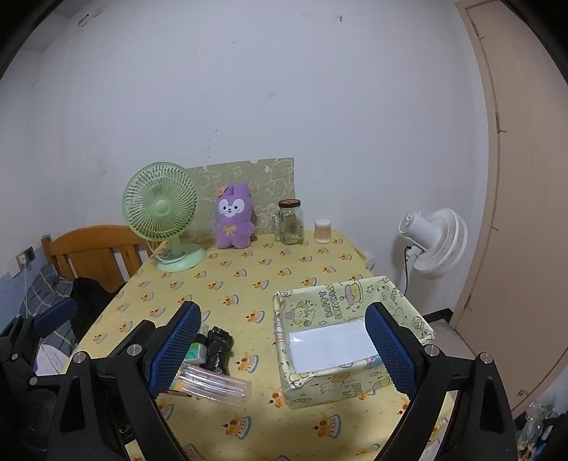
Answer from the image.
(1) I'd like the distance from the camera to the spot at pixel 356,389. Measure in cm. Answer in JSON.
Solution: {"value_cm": 23.2}
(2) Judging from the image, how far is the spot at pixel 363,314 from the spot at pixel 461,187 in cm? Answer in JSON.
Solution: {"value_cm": 94.7}
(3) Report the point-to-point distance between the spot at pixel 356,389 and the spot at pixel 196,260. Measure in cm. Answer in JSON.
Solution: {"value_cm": 58.1}
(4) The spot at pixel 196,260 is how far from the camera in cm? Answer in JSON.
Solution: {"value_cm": 65.6}
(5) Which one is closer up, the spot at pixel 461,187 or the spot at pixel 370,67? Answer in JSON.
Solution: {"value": "spot at pixel 370,67"}
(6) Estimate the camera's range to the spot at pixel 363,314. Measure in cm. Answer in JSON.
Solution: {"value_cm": 36.3}
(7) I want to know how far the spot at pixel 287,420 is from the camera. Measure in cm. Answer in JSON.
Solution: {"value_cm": 22.0}
